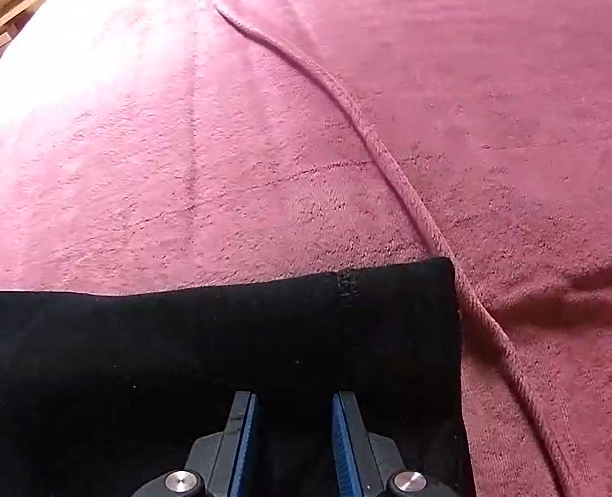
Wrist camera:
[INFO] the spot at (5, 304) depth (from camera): 0.176 m
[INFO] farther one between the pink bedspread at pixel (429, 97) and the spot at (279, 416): The pink bedspread at pixel (429, 97)
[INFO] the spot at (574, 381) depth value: 0.141 m
